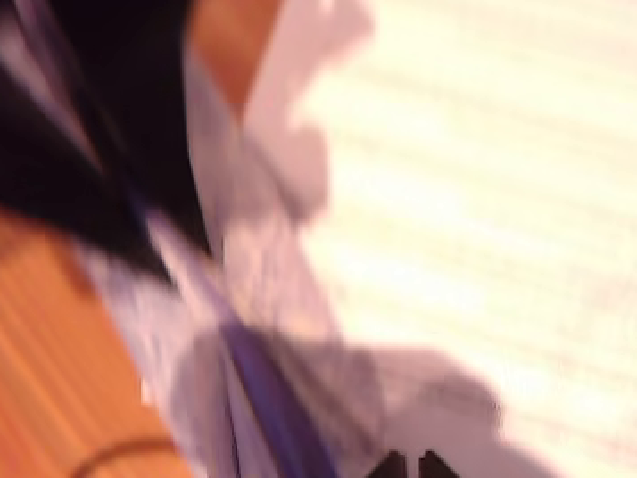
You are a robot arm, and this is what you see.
1. How much distance separates the camera from point (116, 213)?
17.5 centimeters
2. Length of the straight line joining point (566, 434) and point (502, 75)?
12.6 centimeters
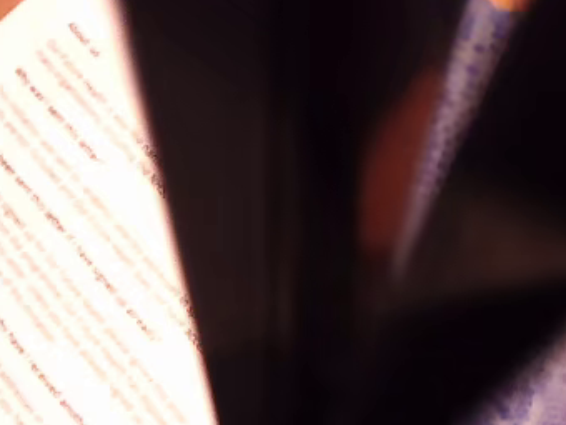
3. How much distance separates the camera from point (45, 142)?
24.3 centimeters
4. Length of the straight line joining point (94, 290) and point (45, 142)?
4.9 centimeters
